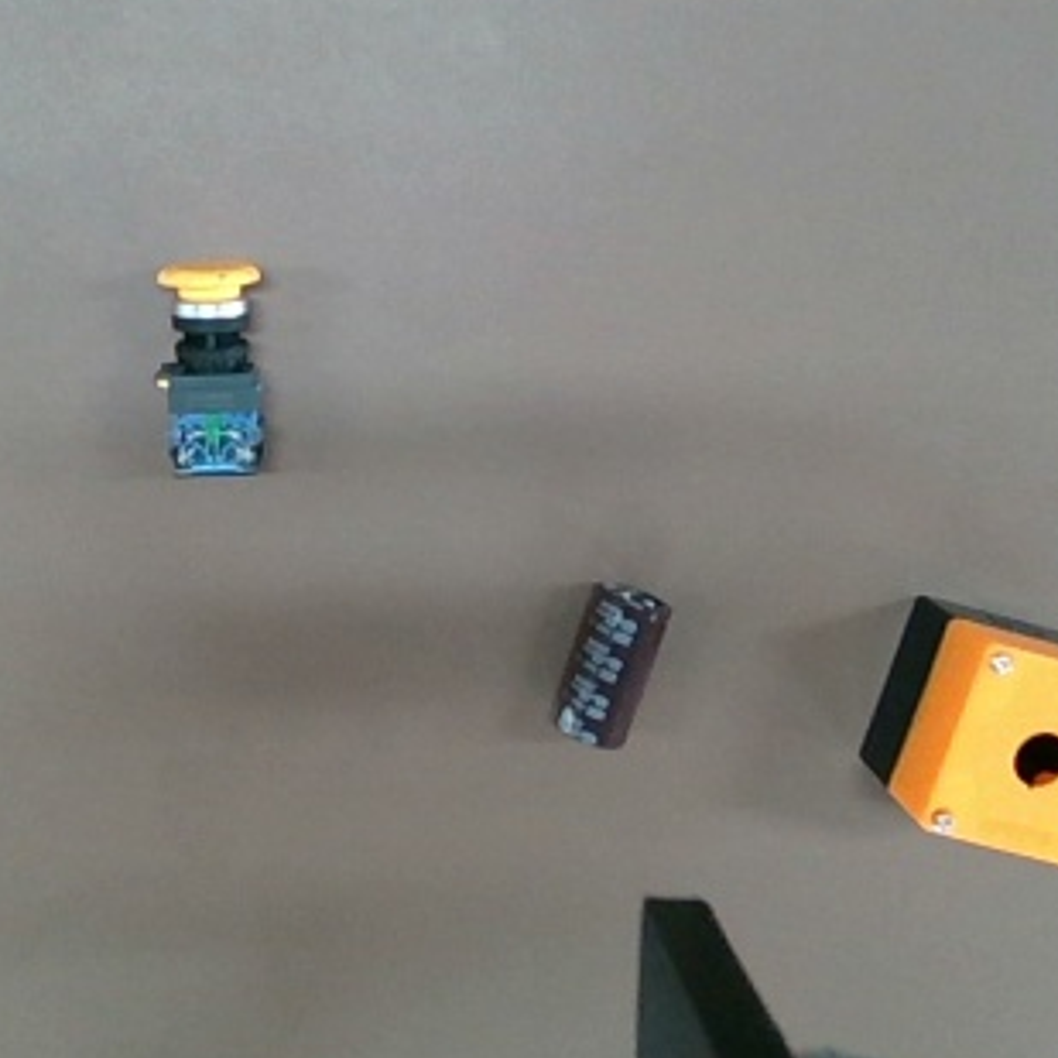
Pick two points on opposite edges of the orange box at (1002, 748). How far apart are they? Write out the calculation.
Actual size ≈ 8.5 cm
Opposite edges: (969, 843), (1044, 633)
Apparent size = √((1044 − 969)² + (843 − 633)²) = 223 px
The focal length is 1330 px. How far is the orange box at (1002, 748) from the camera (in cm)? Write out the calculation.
Depth = focal length × actual size / apparent size = 1330 × 8.5 / 223 = 50.7 cm
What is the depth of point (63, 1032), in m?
0.58
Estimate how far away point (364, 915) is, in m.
0.57
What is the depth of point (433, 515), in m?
0.54
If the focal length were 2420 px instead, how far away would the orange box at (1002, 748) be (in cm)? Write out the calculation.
Depth = focal length × actual size / apparent size = 2420 × 8.5 / 223 = 92.2 cm
